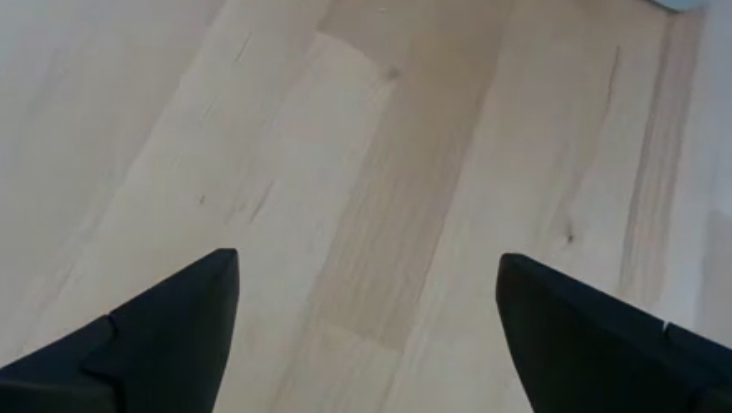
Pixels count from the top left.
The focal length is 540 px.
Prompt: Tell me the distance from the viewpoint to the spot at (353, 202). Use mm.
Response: It's 252 mm away.

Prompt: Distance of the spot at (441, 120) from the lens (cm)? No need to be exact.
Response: Somewhere near 28 cm.

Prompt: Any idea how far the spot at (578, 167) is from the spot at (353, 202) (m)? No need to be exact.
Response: Estimated: 0.13 m.

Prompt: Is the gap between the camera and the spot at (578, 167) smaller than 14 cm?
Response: No.

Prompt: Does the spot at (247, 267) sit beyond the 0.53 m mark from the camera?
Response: No.

